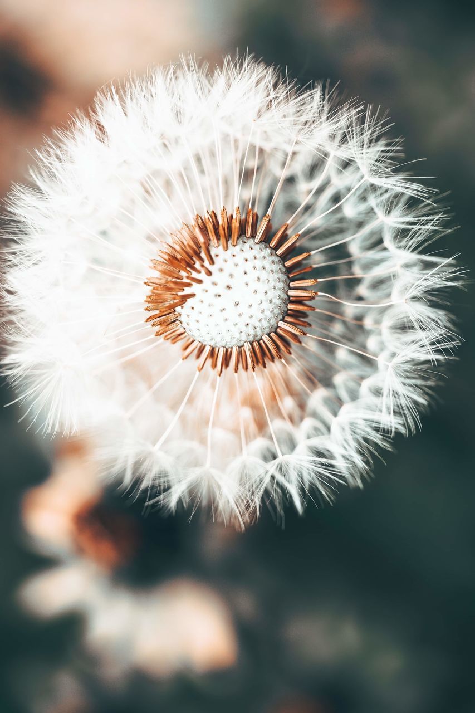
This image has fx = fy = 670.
Work out how far the spot at pixel (62, 277) is from the camera's viewpoint. Measure in inches.
3

Work out how far the spot at pixel (409, 576) is from the camera's viewpoint. Measure in inches.
3

Work out how far the spot at pixel (455, 0) is from the camera's viewpoint. Measure in inches.
3

